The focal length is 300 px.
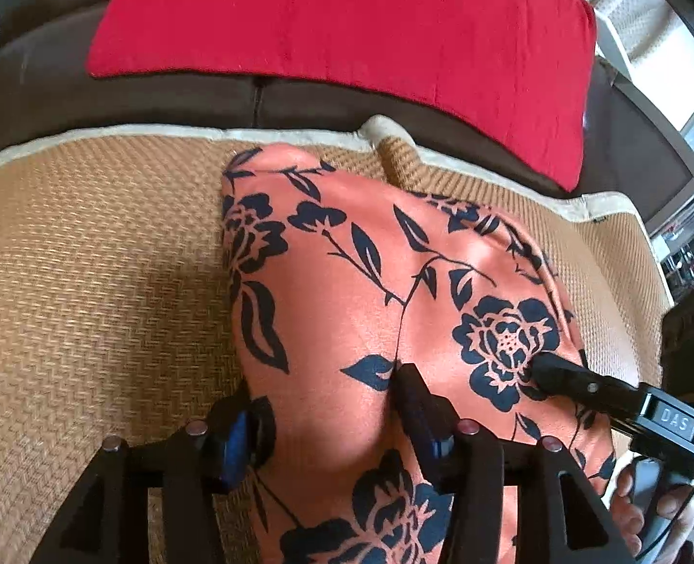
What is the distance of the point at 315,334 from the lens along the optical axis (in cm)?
9.9

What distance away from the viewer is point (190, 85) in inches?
10.20

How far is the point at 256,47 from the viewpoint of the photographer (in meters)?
0.252

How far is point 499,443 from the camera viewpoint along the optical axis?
0.213ft

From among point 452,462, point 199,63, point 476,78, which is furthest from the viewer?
point 476,78

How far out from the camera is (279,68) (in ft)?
0.904

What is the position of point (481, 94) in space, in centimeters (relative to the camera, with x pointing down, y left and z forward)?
(-28.4, -20.7, 35.4)

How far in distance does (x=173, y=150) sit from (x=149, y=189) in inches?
1.93

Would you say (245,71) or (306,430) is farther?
(245,71)

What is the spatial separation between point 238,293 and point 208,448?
0.058 m

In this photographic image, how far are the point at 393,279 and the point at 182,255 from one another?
0.137 meters

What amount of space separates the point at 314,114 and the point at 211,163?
17.6cm

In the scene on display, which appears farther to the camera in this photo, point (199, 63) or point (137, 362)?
point (199, 63)

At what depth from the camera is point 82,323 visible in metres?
0.127

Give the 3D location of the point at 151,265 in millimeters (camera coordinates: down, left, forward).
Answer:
(-11, 125, 163)

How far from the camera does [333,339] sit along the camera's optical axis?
0.325 feet

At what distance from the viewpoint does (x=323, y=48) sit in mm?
274

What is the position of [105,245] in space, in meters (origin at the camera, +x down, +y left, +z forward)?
(-0.027, 0.165, 0.154)

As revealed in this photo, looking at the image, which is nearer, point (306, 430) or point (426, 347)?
point (306, 430)

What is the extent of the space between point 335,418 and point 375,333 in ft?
0.111

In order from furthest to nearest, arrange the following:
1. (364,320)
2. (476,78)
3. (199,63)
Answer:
1. (476,78)
2. (199,63)
3. (364,320)

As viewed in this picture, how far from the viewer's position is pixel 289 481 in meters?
0.080

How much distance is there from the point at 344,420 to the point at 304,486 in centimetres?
2.6
